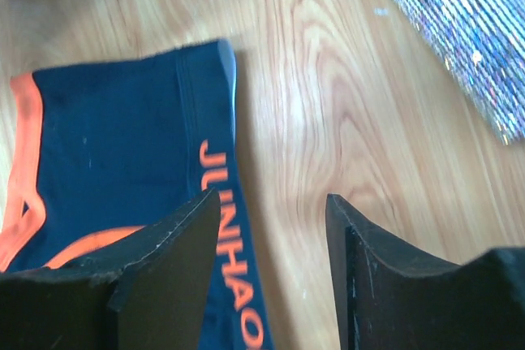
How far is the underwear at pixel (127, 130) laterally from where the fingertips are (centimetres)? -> 9.4 cm left
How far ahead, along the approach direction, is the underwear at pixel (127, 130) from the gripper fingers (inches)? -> about 2.8 in
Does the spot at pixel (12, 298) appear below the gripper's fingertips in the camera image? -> yes
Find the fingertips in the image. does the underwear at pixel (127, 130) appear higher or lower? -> higher
